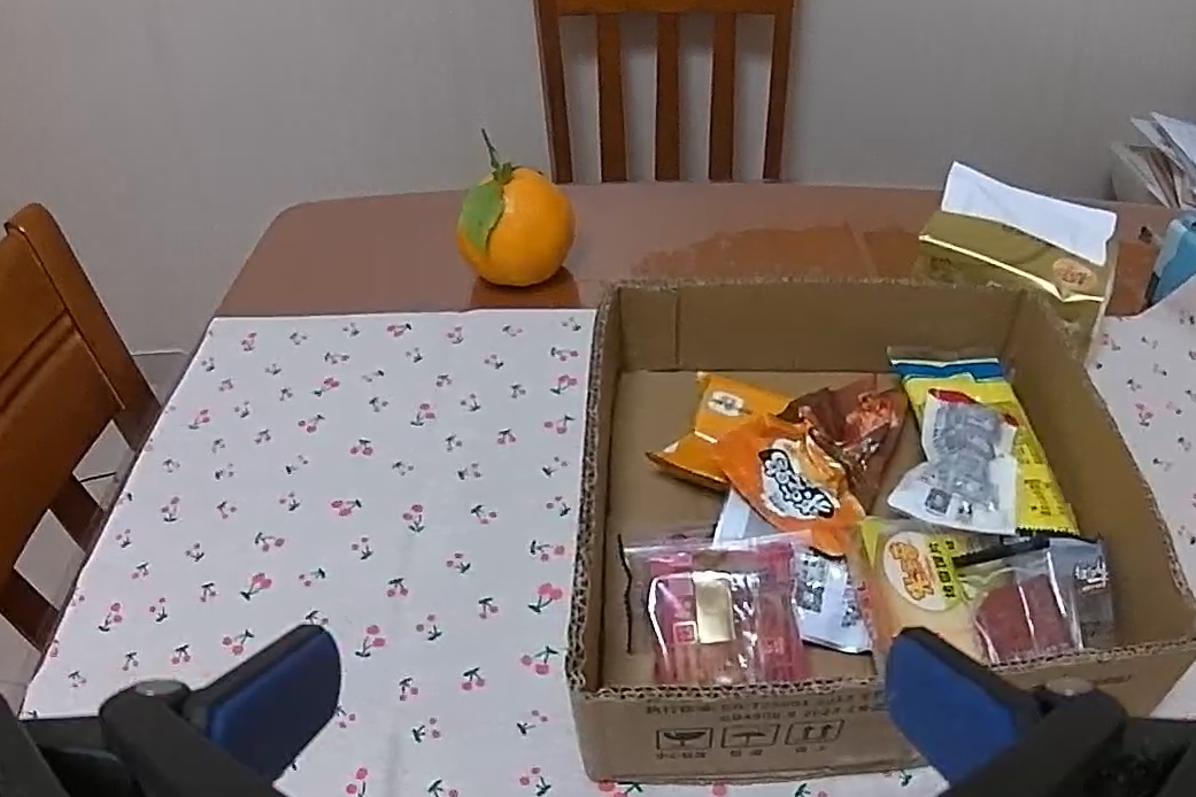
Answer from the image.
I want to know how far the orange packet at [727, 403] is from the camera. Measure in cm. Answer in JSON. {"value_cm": 43.0}
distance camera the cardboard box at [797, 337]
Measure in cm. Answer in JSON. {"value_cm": 48.1}
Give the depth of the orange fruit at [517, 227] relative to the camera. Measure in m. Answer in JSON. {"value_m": 0.548}
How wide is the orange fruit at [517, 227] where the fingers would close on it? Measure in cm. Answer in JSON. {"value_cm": 7.7}
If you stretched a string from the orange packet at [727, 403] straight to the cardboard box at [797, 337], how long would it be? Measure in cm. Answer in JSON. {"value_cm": 8.1}
